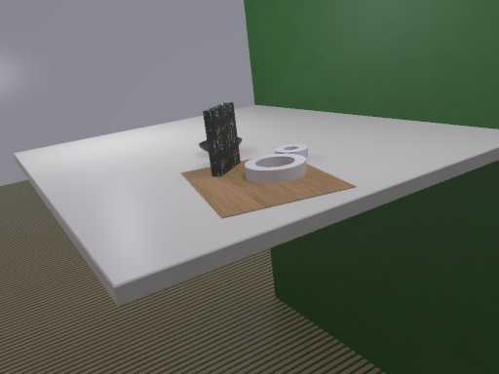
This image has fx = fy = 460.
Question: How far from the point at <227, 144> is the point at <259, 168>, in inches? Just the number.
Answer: 4.5

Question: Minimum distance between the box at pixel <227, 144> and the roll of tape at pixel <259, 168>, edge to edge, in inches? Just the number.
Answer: 1.9

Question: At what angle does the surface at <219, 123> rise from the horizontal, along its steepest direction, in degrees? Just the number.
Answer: 89

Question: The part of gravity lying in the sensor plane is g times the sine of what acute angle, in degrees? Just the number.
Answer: 72

